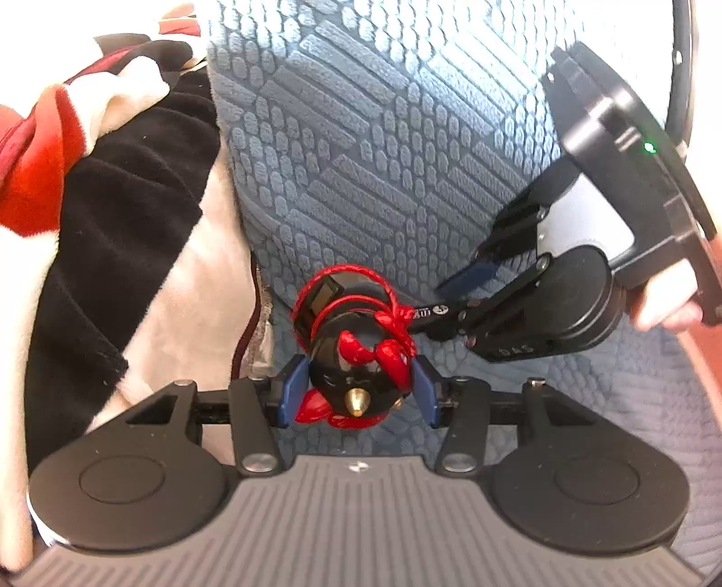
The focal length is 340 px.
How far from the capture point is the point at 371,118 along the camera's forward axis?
0.182 meters

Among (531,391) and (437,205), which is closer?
(531,391)

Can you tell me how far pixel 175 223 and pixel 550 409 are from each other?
167mm

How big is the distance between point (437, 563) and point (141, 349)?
11.0 cm

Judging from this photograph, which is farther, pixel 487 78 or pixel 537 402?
pixel 487 78

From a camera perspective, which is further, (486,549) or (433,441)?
(433,441)

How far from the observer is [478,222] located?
235 mm

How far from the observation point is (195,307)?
5.41 inches

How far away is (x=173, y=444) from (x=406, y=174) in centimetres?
19.3

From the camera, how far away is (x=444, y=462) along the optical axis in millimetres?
61

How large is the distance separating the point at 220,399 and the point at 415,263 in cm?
18.3

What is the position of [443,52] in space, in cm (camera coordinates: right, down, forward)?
(4.9, -13.5, 16.0)

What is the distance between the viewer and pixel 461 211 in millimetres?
228

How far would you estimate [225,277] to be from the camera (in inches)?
6.69

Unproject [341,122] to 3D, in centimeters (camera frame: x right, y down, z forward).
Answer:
(-1.1, -9.3, 18.0)

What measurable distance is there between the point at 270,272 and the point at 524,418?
0.190 metres

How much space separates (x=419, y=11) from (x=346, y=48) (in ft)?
0.160

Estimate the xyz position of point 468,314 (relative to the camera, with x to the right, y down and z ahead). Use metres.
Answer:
(0.064, 0.018, 0.191)

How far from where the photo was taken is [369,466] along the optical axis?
6.0cm

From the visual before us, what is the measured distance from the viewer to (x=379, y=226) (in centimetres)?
22.5

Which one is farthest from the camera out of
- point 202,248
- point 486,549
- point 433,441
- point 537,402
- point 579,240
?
point 433,441

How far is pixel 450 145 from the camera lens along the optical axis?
0.652ft

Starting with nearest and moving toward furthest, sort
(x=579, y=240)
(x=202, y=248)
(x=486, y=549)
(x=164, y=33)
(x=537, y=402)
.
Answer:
(x=486, y=549), (x=537, y=402), (x=579, y=240), (x=202, y=248), (x=164, y=33)
